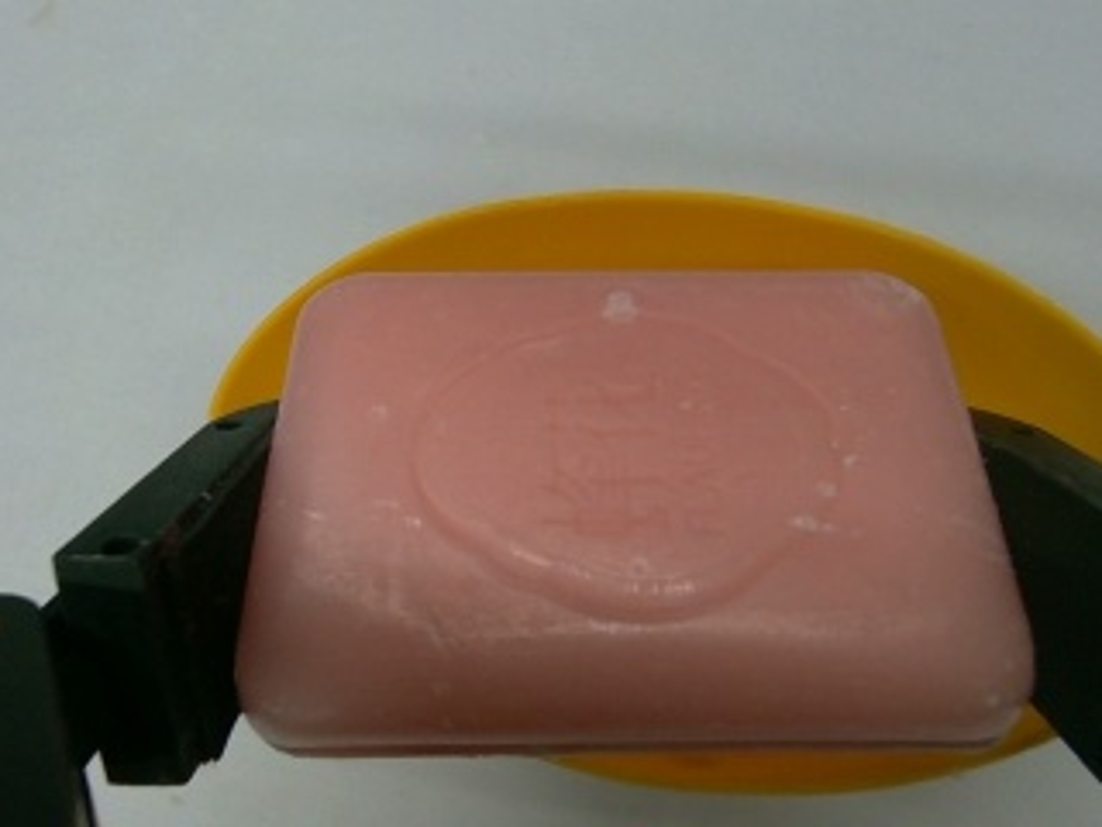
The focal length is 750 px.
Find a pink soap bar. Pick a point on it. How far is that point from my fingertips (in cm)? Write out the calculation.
Where the fingertips would meet: at (609, 456), depth ≈ 11.2 cm
Pink soap bar: at (628, 532), depth ≈ 6.9 cm
Ahead = object depth - fingertip depth = 6.9 - 11.2 = -4.3 cm
Right of the fingertips ≈ -0.2 cm
Down from the fingertips ≈ 0.5 cm
Straight-line distance = √(ahead² + right² + down²) = √((-4.3)² + (-0.2)² + 0.5²) = 4.3 cm
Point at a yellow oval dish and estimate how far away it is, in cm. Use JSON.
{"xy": [1041, 370], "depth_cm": 9.7}
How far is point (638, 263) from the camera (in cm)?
11.5
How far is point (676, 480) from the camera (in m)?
0.072
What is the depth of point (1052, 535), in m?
0.073
